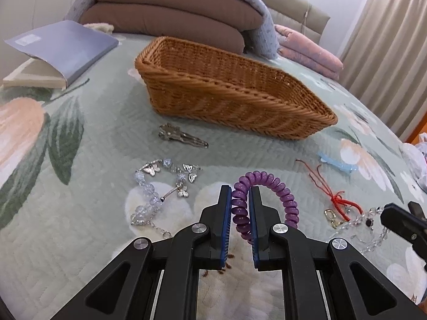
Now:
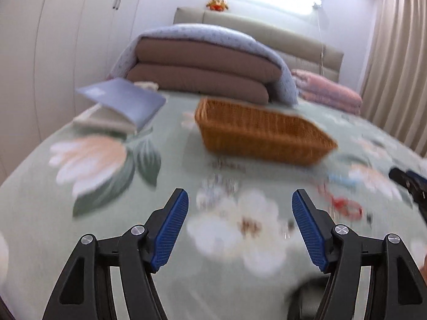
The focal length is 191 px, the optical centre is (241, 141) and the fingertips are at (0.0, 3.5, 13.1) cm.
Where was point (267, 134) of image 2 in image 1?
[241, 90]
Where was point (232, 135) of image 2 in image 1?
[189, 88]
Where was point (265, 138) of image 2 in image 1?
[238, 96]
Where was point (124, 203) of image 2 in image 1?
[24, 213]
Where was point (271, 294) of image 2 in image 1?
out of view
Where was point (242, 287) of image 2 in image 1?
out of view
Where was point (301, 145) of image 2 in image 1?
[288, 111]
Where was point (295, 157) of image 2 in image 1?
[280, 129]
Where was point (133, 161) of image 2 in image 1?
[48, 132]
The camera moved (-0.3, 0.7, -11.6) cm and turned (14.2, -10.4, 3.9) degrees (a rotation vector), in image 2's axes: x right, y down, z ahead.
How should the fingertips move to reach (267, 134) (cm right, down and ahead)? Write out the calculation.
Match in image 1: (241, 90)
Lens distortion: small
With the camera's turn undone = (241, 90) rotated by (-14.2, 10.4, -3.9) degrees = (274, 137)
Parallax in x = 274 - 267 = 7 px, too small to triangulate
Depth ~ 31.6 cm
Right of the camera = (x - centre x) * depth / focal length = (267 - 241) * 31.6 / 191 = 4.3 cm
Down from the camera = (y - centre y) * depth / focal length = (134 - 141) * 31.6 / 191 = -1.2 cm
From the fingertips = (right, down, depth) - fingertips = (4.3, -1.2, 31.6) - (0.0, 3.5, 13.1) = (4.3, -4.7, 18.5) cm
Would closing now pinch that exact spot? no
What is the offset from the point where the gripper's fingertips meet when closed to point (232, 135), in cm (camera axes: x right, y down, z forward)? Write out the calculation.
Match in image 1: (189, 88)
Lens distortion: small
With the camera's turn undone = (189, 88) rotated by (-14.2, 10.4, -3.9) degrees = (224, 140)
Parallax in x = 224 - 232 = -8 px, too small to triangulate
Depth ~ 31.0 cm
Right of the camera ~ -1.6 cm
Down from the camera ~ -0.9 cm
From the fingertips = (right, down, depth) - fingertips = (-1.6, -0.9, 31.0) - (0.0, 3.5, 13.1) = (-1.6, -4.4, 17.9) cm
Would closing now pinch that exact spot? no
